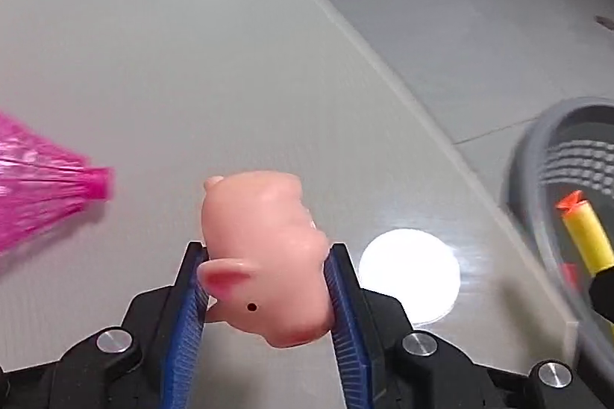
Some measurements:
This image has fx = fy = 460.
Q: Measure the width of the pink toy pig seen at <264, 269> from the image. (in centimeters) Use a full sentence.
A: From the image, the width of the pink toy pig seen at <264, 269> is estimated at 2.8 centimeters.
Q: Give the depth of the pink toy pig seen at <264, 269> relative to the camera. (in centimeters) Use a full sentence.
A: Looking through the camera, the pink toy pig seen at <264, 269> is about 9.7 centimeters away.
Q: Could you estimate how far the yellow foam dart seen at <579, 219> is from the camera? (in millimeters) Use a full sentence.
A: From the lens, the yellow foam dart seen at <579, 219> is about 144 millimeters away.
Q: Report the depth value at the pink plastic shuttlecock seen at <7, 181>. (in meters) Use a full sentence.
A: The camera is separated from the pink plastic shuttlecock seen at <7, 181> by 0.151 meters.
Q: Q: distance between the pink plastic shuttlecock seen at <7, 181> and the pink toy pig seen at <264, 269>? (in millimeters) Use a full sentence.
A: Between the pink plastic shuttlecock seen at <7, 181> and the pink toy pig seen at <264, 269>, the distance is 111 millimeters.
